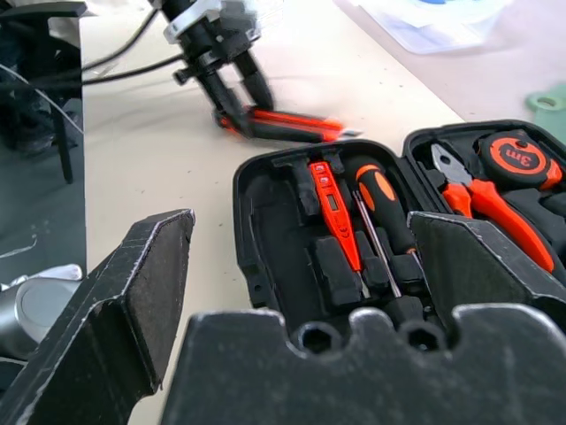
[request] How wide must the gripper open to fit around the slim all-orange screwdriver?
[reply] Roughly 1.9 cm.
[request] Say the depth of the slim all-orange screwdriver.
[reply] Roughly 27.0 cm.
